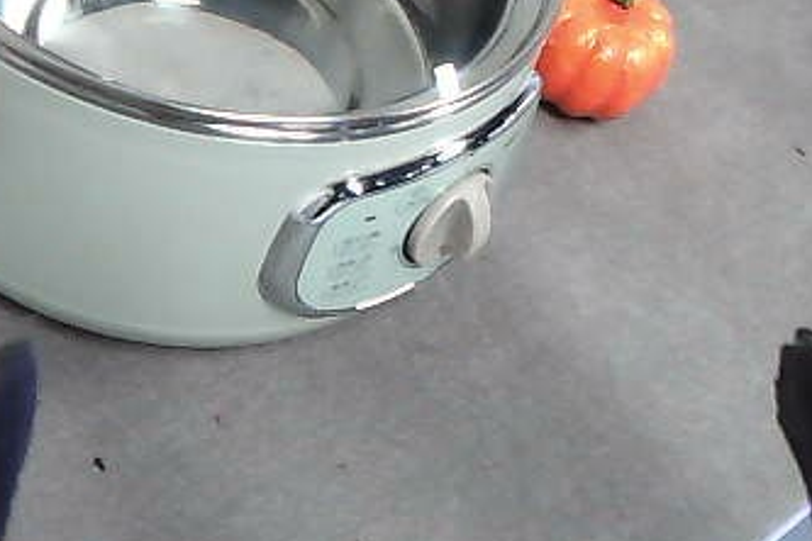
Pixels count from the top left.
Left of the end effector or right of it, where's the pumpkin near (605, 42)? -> Pretty sure it's right.
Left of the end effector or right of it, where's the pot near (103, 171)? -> Pretty sure it's left.
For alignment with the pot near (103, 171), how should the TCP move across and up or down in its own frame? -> It's 0.089m left and 0.047m down in the gripper's frame.
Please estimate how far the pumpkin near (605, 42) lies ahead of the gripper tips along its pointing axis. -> Approx. 0.391m.
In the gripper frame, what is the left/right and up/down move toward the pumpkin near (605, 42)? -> Move 0.091m right and 0.064m down.
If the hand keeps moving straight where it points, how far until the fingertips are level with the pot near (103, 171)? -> Estimated 0.183m.
